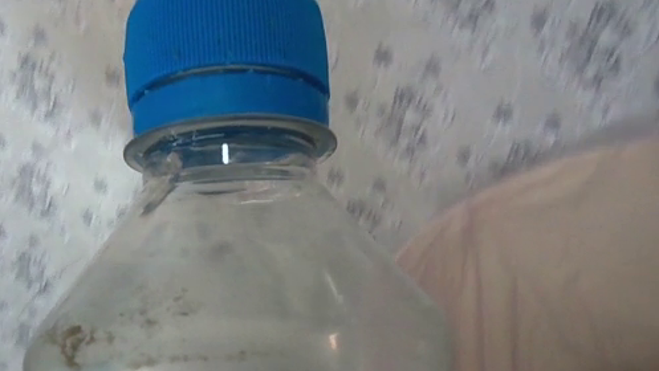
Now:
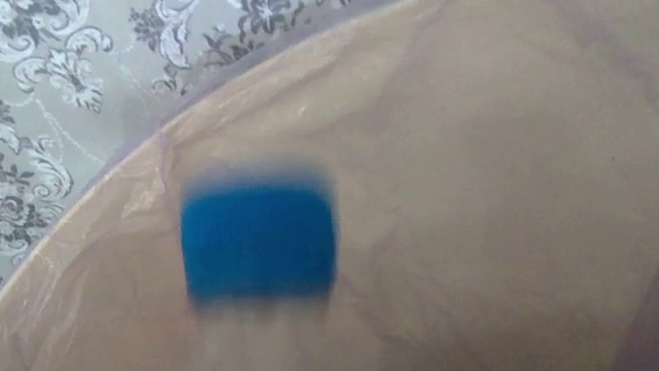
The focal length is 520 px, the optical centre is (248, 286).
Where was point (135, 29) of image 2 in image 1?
[458, 156]
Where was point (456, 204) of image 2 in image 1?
[620, 255]
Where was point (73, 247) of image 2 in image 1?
[424, 243]
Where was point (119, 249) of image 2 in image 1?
[440, 250]
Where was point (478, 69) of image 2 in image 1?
[633, 181]
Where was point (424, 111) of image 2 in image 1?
[603, 201]
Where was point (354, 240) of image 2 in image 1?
[555, 272]
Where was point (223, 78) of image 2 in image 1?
[495, 180]
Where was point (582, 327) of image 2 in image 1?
out of view
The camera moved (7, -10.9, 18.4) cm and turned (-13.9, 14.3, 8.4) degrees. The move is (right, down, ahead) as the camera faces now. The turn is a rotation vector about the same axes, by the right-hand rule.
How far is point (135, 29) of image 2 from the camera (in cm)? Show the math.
Match in image 1: (458, 156)
Lens distortion: small
Corrected for the turn = (458, 156) rotated by (13.9, -14.3, -8.4) degrees = (300, 2)
Shift in x = 300 - 135 = 165 px
Pixels from centre = 300 - 248 = 52 px
Depth = (focal length * move right - pixels from centre * move ahead) / shift = (520 * 7 - 52 * 18.4) / 165 = (3640 - 956.8) / 165 = 2683.2 / 165 = 16.3 cm
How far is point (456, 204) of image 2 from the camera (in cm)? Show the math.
Match in image 1: (620, 255)
Lens distortion: small
Corrected for the turn = (620, 255) rotated by (13.9, -14.3, -8.4) degrees = (448, 95)
Shift in y = 95 - 204 = -109 px
Pixels from centre = 95 - 286 = -191 px
Depth = (focal length * move down - pixels from centre * move ahead) / shift = (520 * (-10.9) - (-191) * 18.4) / (-109) = (-5668 - (-3514.4)) / (-109) = -2153.6 / (-109) = 19.8 cm
